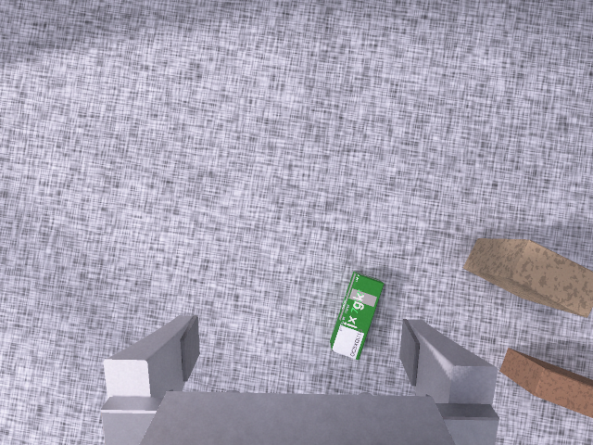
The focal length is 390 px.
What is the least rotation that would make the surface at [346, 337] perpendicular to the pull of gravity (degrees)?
0 degrees.
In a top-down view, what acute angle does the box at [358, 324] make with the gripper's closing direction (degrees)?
72 degrees.
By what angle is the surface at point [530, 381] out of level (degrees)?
90 degrees.
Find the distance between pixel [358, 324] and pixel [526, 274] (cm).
11.9 centimetres.
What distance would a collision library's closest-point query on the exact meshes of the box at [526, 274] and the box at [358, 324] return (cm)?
7.0 centimetres.
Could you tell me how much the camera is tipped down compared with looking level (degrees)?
88 degrees.
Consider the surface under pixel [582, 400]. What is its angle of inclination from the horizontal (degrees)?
0 degrees.
